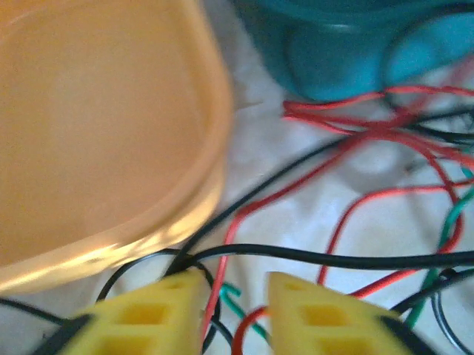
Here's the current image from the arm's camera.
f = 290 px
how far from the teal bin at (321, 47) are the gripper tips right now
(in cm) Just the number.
10.2
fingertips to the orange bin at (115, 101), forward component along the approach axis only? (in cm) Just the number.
12.3
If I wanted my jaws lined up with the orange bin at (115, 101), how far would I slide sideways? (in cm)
7.8 to the left
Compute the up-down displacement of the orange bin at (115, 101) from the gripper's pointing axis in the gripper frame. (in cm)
3.5 up
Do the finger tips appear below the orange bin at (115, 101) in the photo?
yes
